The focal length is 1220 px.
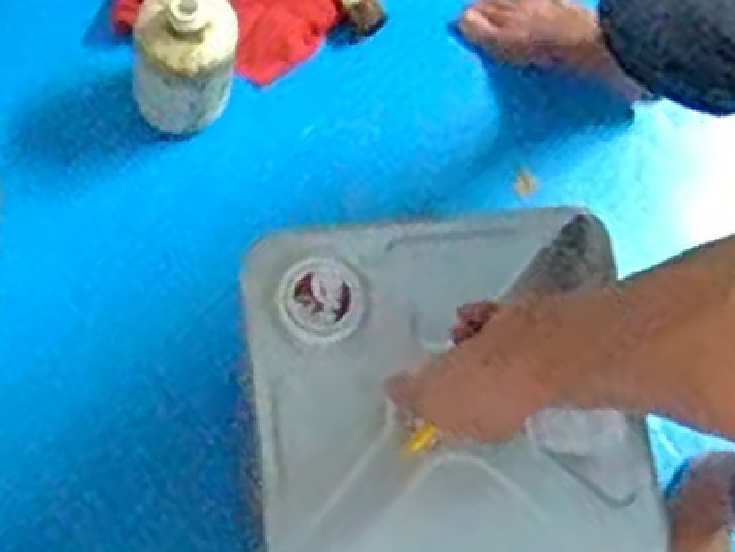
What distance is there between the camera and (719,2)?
0.817 meters

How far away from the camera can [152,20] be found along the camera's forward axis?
3.601ft

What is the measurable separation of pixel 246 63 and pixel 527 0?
307mm

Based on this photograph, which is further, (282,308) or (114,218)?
(114,218)

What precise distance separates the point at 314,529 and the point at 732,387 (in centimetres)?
39.0

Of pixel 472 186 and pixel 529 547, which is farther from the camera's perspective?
pixel 472 186

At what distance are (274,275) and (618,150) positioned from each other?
2.099ft

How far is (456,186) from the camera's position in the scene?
4.345 ft

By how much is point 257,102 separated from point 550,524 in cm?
65.1

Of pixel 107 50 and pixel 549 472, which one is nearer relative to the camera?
pixel 549 472

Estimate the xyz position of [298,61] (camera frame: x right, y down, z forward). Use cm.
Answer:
(-7.5, -23.1, 131.0)

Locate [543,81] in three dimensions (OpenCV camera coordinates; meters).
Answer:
(0.187, -0.213, 1.376)

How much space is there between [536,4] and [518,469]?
67.9cm

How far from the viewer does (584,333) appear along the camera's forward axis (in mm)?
513

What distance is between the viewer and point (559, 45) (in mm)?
1338

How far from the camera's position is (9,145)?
1.229 metres

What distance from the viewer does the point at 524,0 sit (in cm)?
133.7

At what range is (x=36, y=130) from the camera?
123.9 centimetres

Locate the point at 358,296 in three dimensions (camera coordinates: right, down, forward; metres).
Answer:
(-0.007, 0.013, 0.798)

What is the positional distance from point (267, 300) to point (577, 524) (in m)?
0.233

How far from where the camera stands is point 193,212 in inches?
50.81
